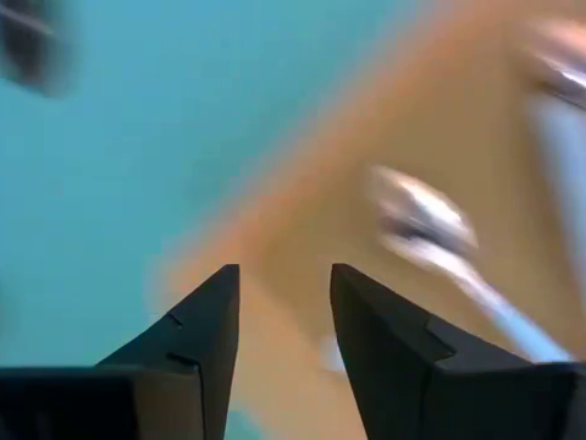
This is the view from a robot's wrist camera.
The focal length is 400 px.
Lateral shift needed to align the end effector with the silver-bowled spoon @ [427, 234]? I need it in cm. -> right by 6.1 cm
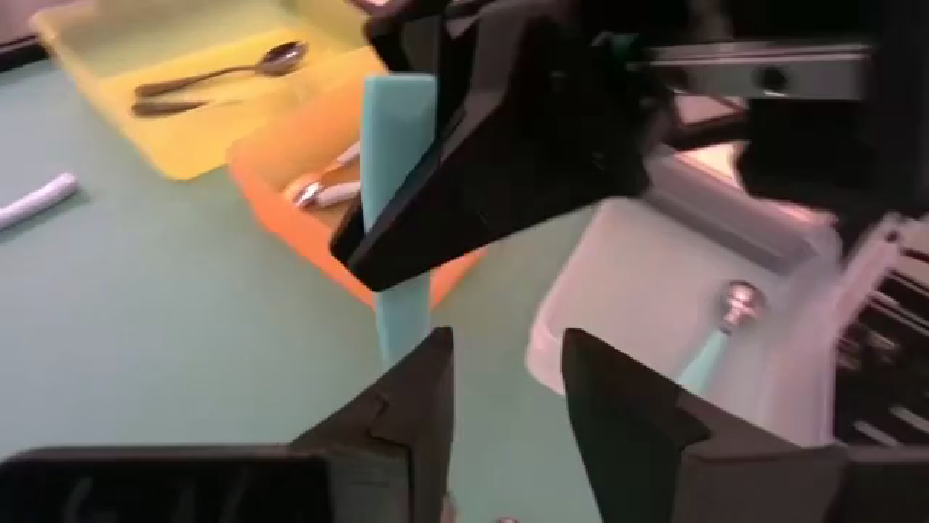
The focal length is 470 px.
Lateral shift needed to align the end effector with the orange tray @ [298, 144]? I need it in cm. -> left by 15.4 cm
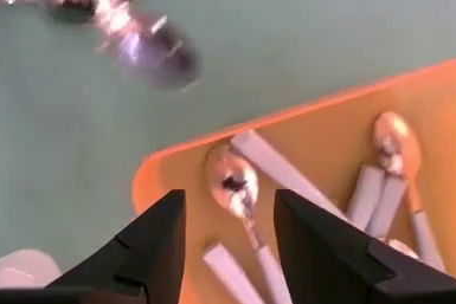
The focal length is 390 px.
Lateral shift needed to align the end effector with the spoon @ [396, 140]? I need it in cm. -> right by 11.6 cm
